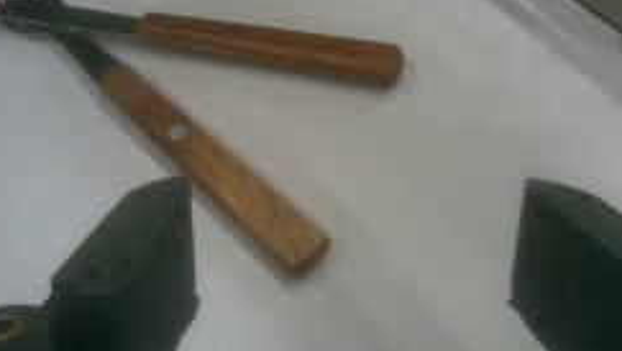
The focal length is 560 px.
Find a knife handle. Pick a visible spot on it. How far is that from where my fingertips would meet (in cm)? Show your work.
Where the fingertips would meet: pixel (347, 209), depth ~ 11.2 cm
Knife handle: pixel (362, 62), depth ~ 19.2 cm
Forward = object depth - fingertip depth = 19.2 - 11.2 = 8.0 cm
Right of the fingertips ~ 1.1 cm
Down from the fingertips ~ -4.6 cm
Total distance = sqrt(forward**2 + right**2 + down**2) = sqrt(8.0**2 + 1.1**2 + (-4.6)**2) = 9.3 cm
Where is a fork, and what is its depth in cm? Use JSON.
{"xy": [262, 211], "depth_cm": 16.8}
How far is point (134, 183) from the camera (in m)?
0.19
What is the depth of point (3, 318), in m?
0.07
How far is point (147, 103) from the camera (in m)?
0.19
